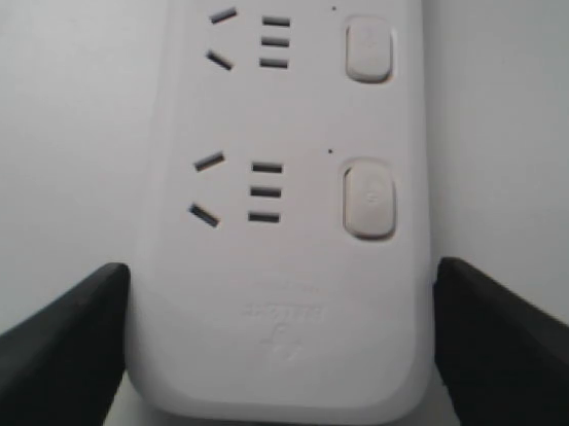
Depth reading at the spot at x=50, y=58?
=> 154 millimetres.
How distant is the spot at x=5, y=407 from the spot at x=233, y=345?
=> 47 millimetres.
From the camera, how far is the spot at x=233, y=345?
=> 108 millimetres.
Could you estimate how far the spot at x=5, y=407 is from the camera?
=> 69 millimetres.
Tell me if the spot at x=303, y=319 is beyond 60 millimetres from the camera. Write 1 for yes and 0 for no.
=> 1
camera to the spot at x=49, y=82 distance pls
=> 152 millimetres.
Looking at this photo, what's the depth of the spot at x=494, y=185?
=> 157 millimetres.
